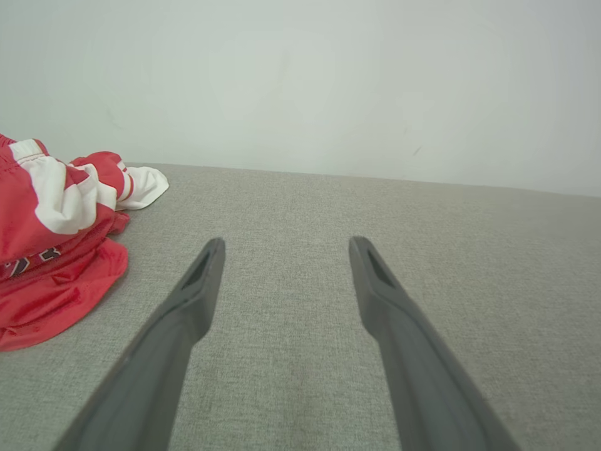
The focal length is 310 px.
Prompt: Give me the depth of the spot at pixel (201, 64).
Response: 520 mm

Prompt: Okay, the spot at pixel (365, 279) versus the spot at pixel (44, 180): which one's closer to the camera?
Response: The spot at pixel (365, 279)

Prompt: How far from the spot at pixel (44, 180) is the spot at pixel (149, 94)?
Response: 402 mm

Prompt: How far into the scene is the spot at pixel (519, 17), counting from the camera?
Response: 497 mm

